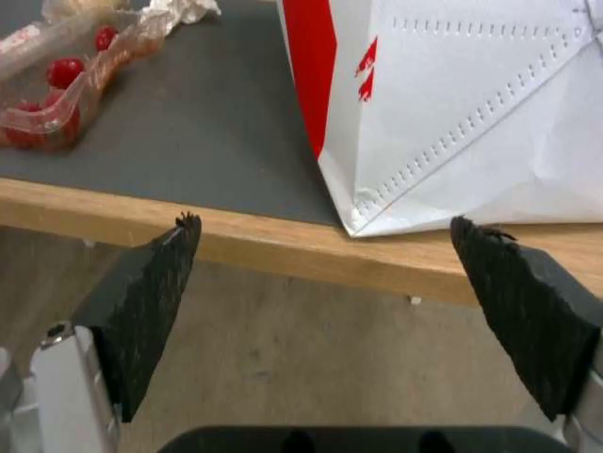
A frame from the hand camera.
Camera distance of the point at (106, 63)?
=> The distance from the camera to the point at (106, 63) is 28.5 centimeters.
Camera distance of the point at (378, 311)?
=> The distance from the camera to the point at (378, 311) is 108.3 centimeters.
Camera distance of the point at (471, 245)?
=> The distance from the camera to the point at (471, 245) is 11.0 centimeters.
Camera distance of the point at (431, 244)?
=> The distance from the camera to the point at (431, 244) is 22.1 centimeters.
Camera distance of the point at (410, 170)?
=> The distance from the camera to the point at (410, 170) is 20.0 centimeters.
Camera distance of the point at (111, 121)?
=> The distance from the camera to the point at (111, 121) is 28.5 centimeters.
